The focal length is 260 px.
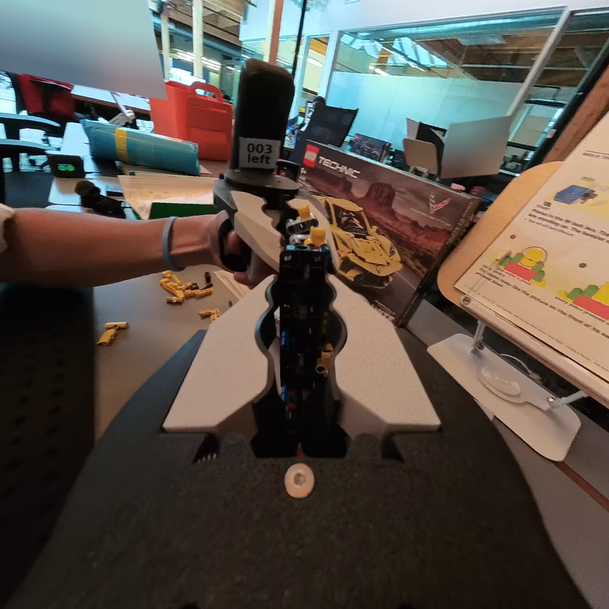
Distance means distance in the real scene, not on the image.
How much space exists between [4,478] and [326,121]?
1.765 metres

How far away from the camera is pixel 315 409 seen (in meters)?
0.151

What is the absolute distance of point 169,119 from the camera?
1242 millimetres

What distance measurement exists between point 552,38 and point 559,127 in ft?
9.654

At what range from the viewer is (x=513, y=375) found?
483mm

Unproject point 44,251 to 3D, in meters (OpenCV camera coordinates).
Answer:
(-0.299, -0.061, 0.294)

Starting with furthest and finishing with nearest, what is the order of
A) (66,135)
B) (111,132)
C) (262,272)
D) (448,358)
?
(66,135) → (111,132) → (448,358) → (262,272)

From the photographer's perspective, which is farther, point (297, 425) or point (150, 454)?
point (297, 425)

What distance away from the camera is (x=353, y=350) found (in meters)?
0.085

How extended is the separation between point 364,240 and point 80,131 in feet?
5.189

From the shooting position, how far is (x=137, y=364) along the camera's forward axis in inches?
12.87

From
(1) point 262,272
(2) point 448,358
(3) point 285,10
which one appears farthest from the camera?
(3) point 285,10

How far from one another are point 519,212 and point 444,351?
0.853 ft

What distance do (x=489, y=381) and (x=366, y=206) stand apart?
0.385 m

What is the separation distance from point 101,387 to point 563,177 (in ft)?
2.139

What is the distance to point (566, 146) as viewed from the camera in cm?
176.1

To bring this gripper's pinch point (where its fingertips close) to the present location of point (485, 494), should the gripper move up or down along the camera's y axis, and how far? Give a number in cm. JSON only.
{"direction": "down", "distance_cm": 5.3}

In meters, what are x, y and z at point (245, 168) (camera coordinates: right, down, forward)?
(-0.059, -0.137, 0.258)

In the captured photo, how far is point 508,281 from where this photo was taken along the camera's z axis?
37.1cm

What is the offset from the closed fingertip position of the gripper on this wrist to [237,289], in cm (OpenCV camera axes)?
(-13.3, -1.5, 35.5)

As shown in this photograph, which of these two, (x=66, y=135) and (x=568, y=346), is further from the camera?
(x=66, y=135)

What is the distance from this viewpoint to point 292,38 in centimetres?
490.0

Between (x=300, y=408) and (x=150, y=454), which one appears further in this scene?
(x=300, y=408)

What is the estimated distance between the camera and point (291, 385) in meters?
0.156

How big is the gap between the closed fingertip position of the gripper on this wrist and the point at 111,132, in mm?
1178

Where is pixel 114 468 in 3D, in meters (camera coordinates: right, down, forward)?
(-0.041, 0.035, 0.055)

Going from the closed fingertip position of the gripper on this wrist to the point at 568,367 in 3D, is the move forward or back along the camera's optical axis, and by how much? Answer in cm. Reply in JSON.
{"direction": "forward", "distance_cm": 15.0}
